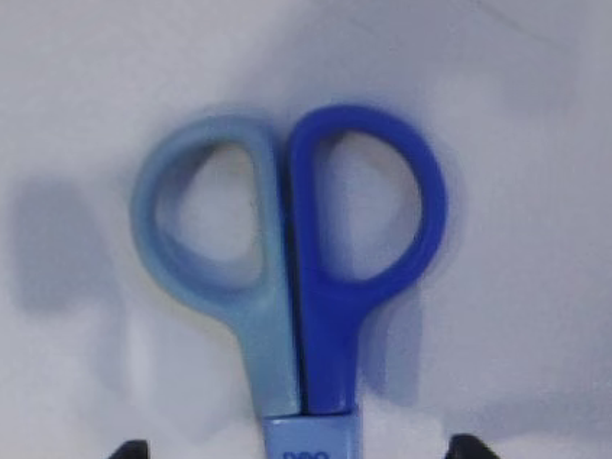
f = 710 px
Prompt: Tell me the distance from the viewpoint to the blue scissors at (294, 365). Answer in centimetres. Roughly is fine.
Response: Its depth is about 13 cm.

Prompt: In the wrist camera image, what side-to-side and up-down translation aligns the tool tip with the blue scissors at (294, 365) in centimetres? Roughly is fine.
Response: 0 cm to the right and 1 cm up, then it's aligned.

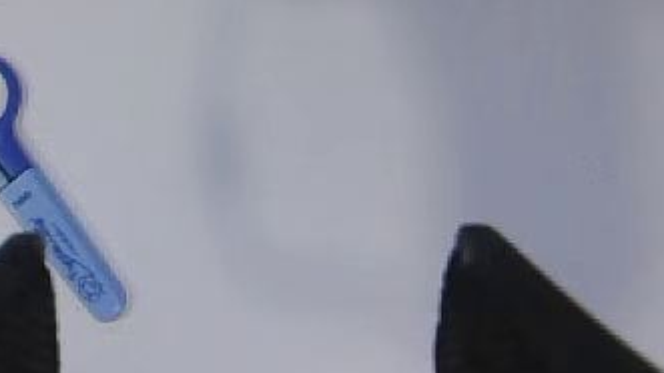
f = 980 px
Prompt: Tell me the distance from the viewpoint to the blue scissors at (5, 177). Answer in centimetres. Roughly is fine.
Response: Its depth is about 40 cm.

